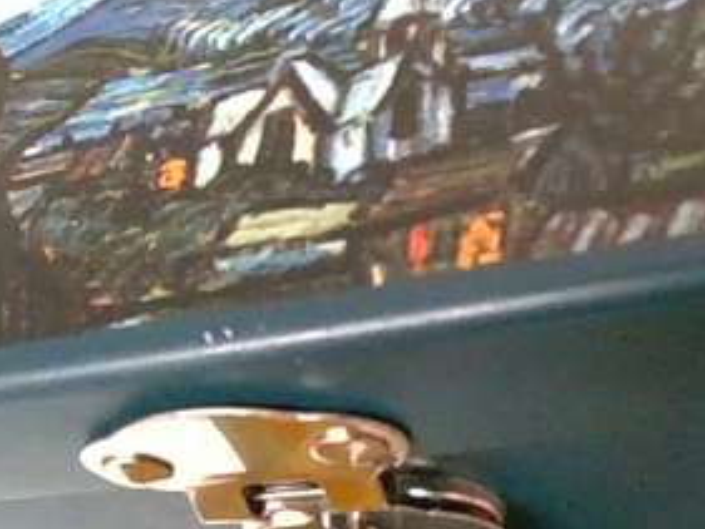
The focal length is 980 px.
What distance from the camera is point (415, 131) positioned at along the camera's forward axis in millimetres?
61

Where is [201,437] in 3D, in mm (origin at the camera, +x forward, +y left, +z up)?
(63, 9, -11)

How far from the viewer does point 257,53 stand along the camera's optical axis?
0.238ft

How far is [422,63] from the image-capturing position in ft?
0.212

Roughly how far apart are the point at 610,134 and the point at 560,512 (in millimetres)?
32

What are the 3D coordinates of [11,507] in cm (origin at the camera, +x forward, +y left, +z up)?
(8.6, 2.9, -2.1)

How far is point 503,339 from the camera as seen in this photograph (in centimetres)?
5.2

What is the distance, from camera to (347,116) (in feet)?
0.211

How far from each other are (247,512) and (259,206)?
2.3 cm

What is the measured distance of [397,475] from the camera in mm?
70

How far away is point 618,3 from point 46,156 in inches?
1.70

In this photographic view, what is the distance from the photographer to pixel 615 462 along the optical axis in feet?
0.215

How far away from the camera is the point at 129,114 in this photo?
0.245ft

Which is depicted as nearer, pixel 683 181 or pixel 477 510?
pixel 683 181

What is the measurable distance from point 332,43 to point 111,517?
0.044m
